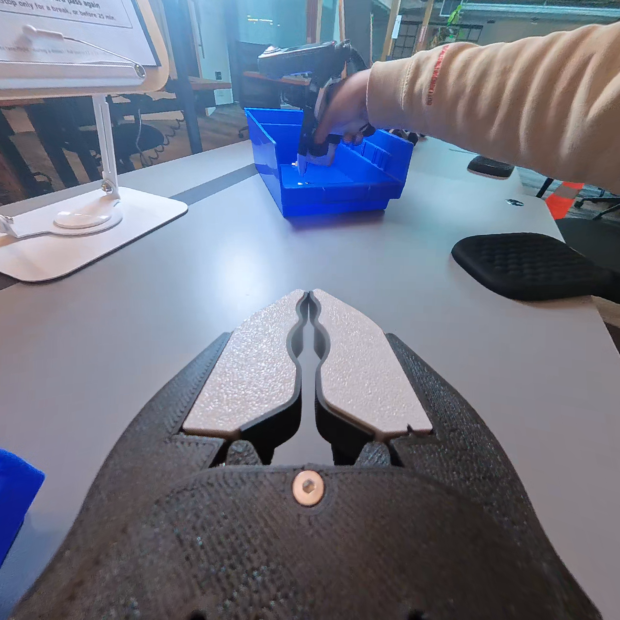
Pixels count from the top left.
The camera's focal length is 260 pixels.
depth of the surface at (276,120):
55 centimetres
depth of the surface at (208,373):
8 centimetres
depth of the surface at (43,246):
30 centimetres
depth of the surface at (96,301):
25 centimetres
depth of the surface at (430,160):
87 centimetres
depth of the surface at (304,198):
39 centimetres
